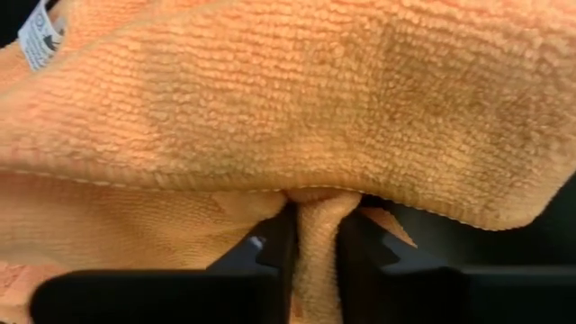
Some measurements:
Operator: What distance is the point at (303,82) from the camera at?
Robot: It's roughly 67 mm from the lens.
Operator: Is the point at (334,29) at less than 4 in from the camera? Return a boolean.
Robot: True
